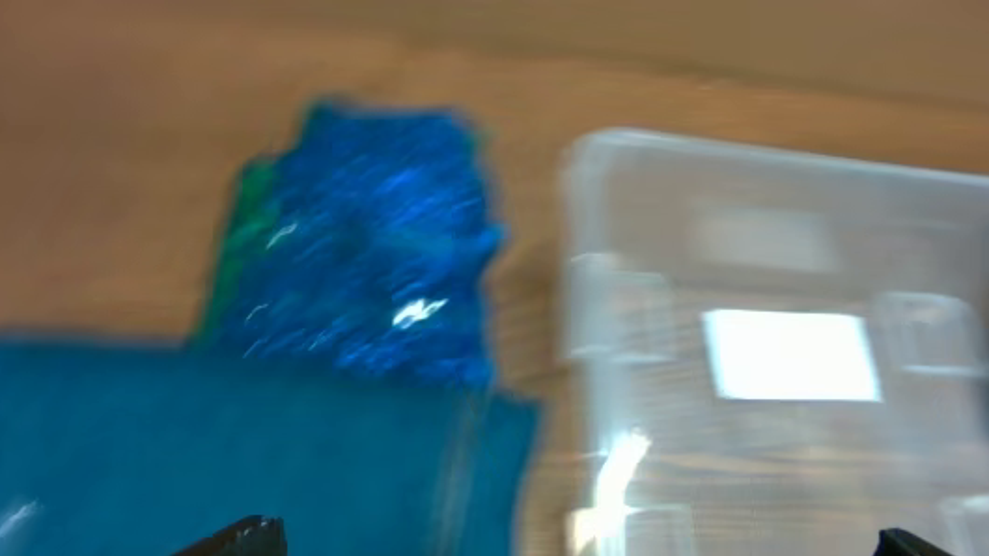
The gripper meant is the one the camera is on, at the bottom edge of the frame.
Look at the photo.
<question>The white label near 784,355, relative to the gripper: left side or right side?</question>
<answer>right</answer>
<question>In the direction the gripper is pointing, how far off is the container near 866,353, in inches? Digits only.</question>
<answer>13.9</answer>
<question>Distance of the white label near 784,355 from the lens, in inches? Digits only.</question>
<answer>18.1</answer>
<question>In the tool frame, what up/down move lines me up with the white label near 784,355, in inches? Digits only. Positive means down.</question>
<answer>5.5</answer>
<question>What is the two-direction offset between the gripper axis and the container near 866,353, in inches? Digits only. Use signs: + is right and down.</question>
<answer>(9.0, 5.8)</answer>
